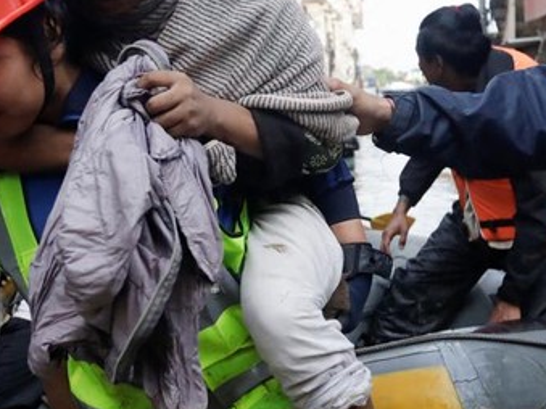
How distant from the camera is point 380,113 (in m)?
2.01

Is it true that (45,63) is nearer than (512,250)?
Yes

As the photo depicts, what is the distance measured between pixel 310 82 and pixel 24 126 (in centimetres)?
56

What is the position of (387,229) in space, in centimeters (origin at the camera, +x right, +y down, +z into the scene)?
(60, 13, 450)

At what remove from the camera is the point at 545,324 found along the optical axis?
3048 millimetres

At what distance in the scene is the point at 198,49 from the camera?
5.24ft

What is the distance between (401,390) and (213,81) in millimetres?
1369

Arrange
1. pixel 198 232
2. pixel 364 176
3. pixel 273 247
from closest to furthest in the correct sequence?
pixel 198 232 → pixel 273 247 → pixel 364 176

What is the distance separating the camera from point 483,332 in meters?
2.90

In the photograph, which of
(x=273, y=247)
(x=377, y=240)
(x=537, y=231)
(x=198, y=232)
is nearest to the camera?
(x=198, y=232)

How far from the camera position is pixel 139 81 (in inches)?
58.7

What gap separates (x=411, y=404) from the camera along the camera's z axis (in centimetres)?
257

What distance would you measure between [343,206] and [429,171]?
8.02ft

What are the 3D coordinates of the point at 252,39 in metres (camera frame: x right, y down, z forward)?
(-0.04, -0.31, 1.61)

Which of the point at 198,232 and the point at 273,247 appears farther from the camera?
the point at 273,247

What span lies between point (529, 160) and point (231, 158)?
82 cm

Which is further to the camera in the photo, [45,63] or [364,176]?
[364,176]

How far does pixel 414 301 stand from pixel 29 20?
2.75m

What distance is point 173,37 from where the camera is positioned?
1.61 m

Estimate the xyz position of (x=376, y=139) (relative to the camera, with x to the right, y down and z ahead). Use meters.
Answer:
(0.25, -0.16, 2.06)

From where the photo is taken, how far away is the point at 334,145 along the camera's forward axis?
175 cm

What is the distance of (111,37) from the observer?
69.6 inches

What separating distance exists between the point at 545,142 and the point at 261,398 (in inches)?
35.1
